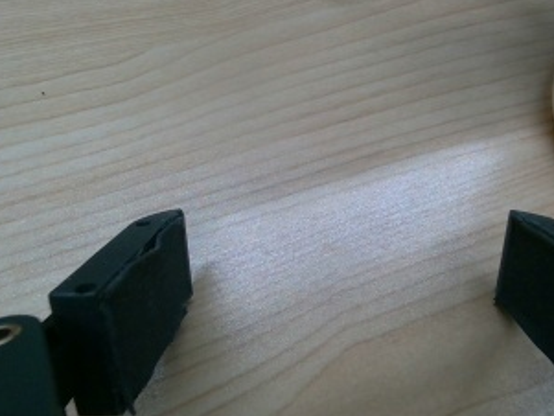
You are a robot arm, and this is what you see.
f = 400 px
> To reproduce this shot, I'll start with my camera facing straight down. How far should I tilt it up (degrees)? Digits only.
29
